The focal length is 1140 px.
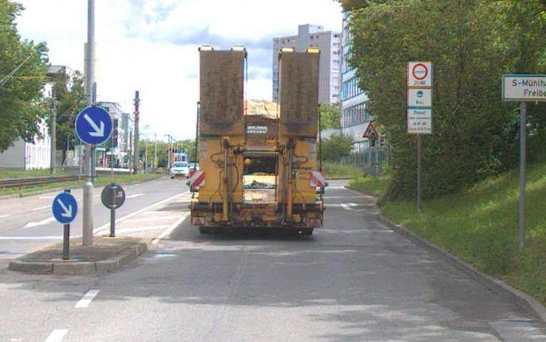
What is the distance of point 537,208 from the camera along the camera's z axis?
21773 millimetres

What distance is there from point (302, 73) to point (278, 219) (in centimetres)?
262

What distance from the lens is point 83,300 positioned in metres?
12.2

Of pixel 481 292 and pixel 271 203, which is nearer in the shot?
pixel 481 292

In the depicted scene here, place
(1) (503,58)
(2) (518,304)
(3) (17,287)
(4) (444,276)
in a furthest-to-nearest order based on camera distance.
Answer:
(1) (503,58)
(4) (444,276)
(3) (17,287)
(2) (518,304)

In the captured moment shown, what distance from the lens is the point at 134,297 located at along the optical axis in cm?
1255

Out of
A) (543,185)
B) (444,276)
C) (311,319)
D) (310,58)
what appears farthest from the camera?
(543,185)

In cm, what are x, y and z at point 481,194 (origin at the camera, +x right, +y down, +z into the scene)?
(546, 57, 2967)

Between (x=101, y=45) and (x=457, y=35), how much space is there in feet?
51.2

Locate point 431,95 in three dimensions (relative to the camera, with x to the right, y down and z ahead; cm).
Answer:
(389, -176, 2786)

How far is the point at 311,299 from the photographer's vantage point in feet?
40.8

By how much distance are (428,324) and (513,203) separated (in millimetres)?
13334

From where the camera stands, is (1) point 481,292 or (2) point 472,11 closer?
(1) point 481,292

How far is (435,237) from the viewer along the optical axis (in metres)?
20.3

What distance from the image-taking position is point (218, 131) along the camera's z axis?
21.1 metres

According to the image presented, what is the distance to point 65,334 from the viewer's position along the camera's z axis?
9.91 metres

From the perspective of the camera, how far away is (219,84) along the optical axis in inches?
828

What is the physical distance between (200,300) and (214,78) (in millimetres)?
9189

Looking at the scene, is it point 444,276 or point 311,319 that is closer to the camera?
point 311,319

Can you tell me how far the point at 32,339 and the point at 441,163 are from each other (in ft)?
81.1

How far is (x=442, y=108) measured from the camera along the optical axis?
3356cm

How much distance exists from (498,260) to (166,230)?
33.7 ft

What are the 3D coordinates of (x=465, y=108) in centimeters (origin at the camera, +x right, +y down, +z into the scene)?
(538, -166, 3167)
